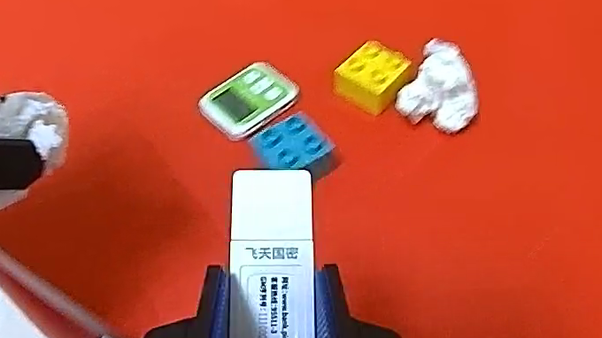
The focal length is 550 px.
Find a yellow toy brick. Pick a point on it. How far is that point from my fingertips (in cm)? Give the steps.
Where the fingertips would meet: pixel (272, 299), depth: about 12.9 cm
Yellow toy brick: pixel (373, 72), depth: about 30.3 cm
Forward = object depth - fingertip depth = 30.3 - 12.9 = 17.4 cm
Right of the fingertips: about 5.8 cm
Down from the fingertips: about -7.9 cm
Distance = sqrt(forward^2 + right^2 + down^2) = sqrt(17.4^2 + 5.8^2 + (-7.9)^2) = 20.0 cm
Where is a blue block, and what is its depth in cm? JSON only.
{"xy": [289, 145], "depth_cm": 27.7}
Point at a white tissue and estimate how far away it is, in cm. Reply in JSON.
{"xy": [442, 93], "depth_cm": 28.5}
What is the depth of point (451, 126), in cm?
28.9
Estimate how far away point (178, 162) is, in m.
0.300
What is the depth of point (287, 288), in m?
0.120
